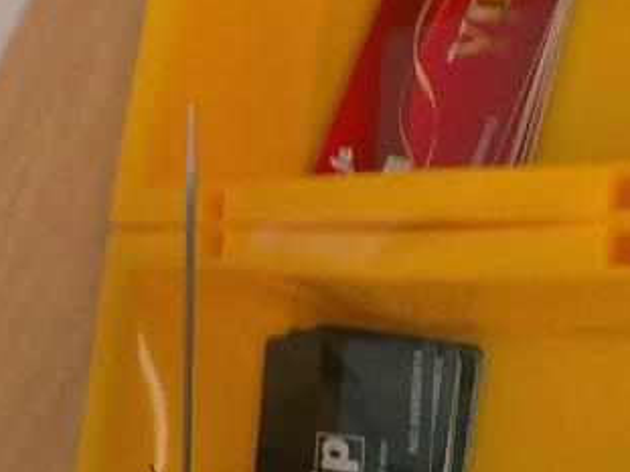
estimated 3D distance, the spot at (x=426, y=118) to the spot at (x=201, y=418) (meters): 0.11
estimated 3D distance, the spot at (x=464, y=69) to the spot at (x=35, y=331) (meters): 0.20
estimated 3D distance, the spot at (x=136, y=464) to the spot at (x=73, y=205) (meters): 0.15
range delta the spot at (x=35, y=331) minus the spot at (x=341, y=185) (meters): 0.15
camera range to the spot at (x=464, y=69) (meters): 0.24
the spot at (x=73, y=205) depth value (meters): 0.33
